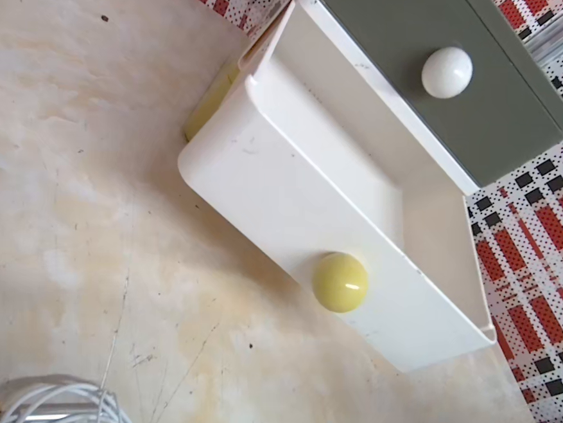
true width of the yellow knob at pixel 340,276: 3 cm
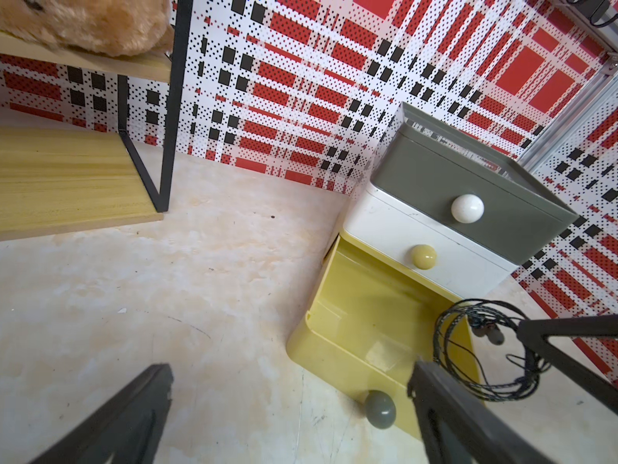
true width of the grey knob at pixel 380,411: 3 cm
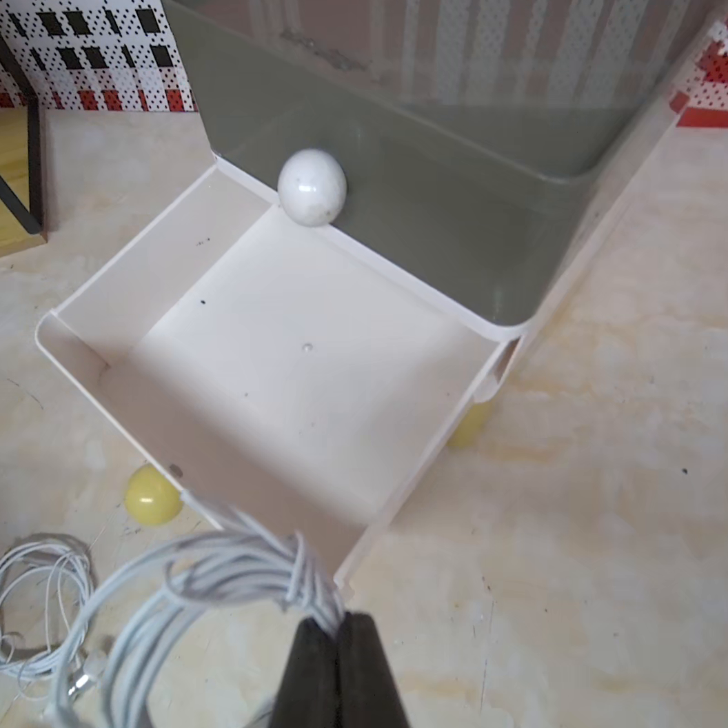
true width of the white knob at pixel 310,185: 3 cm
